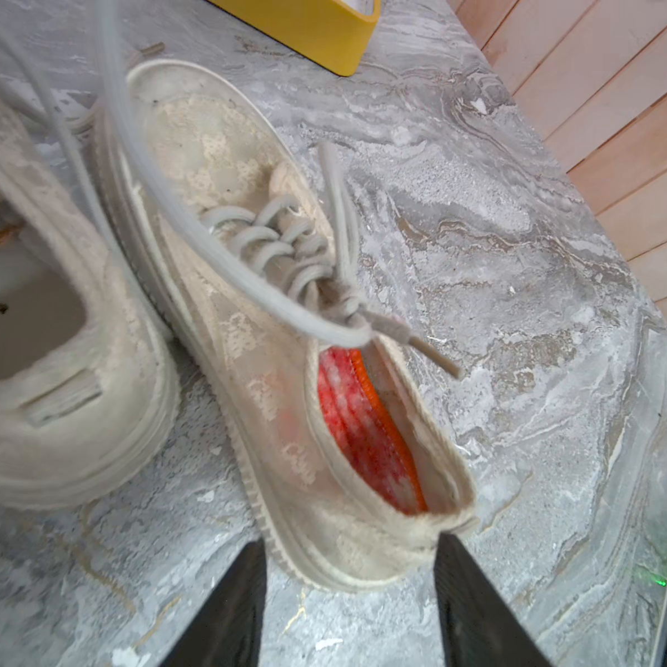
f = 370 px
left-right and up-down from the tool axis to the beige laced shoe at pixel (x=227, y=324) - 0.047 metres to the left and 0.030 metres up
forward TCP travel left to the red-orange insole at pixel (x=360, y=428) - 0.054 metres
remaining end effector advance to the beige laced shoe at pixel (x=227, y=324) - 0.065 metres
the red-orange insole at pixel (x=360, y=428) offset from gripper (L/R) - 0.003 metres to the right
